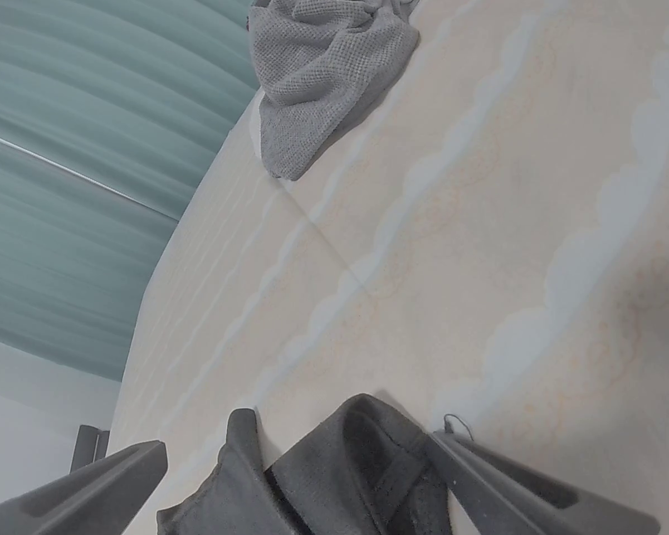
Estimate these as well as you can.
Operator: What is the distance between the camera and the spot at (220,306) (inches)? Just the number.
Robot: 10.6
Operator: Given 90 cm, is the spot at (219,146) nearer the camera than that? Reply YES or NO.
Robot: NO.
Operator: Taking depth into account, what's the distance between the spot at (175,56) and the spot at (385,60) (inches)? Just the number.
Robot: 55.2
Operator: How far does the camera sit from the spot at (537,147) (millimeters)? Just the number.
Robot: 95
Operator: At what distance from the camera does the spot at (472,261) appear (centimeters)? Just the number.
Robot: 9.9
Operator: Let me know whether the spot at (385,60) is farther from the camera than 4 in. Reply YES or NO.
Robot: YES.
